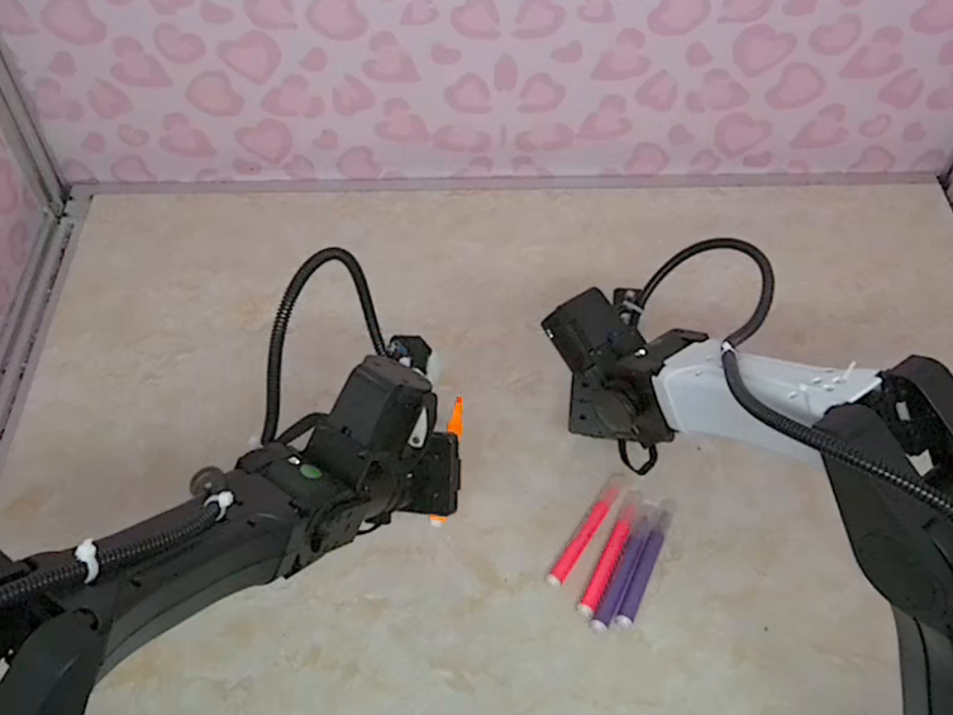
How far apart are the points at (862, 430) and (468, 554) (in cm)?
48.1
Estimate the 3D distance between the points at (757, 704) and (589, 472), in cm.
25.7
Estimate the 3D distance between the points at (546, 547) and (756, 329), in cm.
32.5
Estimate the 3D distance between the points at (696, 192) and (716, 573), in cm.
50.8
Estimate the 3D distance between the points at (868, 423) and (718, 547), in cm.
42.7
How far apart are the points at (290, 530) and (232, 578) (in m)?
0.046
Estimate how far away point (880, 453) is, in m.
0.537
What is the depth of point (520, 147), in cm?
123.0
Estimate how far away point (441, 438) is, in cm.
78.9
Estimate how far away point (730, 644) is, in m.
0.862
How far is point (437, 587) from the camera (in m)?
0.900
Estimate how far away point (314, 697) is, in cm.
83.9
